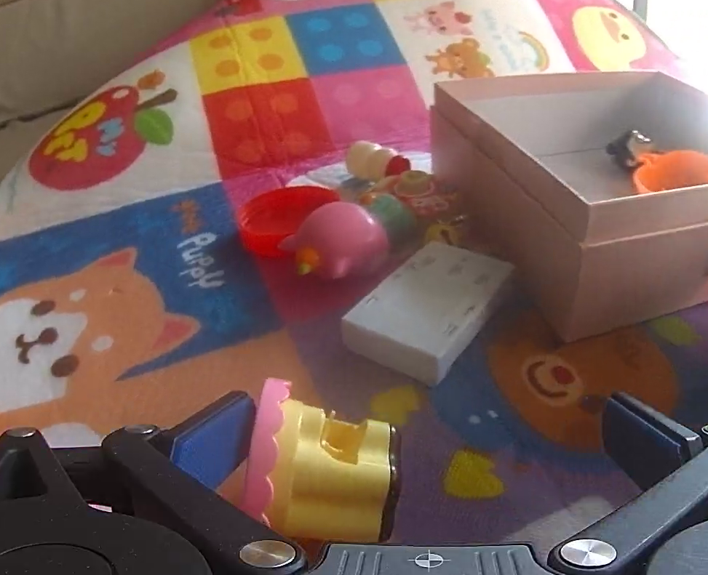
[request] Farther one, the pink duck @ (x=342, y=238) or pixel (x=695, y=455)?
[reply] The pink duck @ (x=342, y=238) lies farther out.
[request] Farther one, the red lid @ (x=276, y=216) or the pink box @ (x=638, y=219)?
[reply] The red lid lies farther out.
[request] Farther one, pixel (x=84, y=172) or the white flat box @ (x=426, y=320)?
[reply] Pixel (x=84, y=172) lies farther out.
